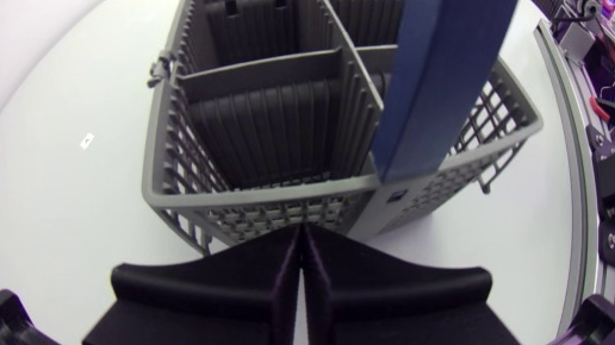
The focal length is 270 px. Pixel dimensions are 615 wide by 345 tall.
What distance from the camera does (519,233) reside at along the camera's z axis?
0.175 meters

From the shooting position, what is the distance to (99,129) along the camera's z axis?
0.223m

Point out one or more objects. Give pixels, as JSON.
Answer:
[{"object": "blue handle", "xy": [442, 69]}, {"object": "grey basket", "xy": [290, 205]}]

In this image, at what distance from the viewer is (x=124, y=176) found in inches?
7.84

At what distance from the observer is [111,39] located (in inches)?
11.83

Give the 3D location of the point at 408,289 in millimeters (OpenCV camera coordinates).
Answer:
(16, 19, 39)

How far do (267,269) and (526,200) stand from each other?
247 mm

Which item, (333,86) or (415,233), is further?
(415,233)

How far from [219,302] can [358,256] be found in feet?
0.120

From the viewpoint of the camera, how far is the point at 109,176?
7.84 inches

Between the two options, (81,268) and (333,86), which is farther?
(81,268)

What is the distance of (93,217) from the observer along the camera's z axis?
18.1cm

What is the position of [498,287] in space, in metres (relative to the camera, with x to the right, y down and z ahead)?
(0.148, 0.092, 0.157)

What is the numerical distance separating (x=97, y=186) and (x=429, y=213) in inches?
11.16

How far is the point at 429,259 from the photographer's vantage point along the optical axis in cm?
17.1

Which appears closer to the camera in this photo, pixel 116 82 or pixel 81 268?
pixel 81 268

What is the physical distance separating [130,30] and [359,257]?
444 millimetres

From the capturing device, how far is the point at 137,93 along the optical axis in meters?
0.243
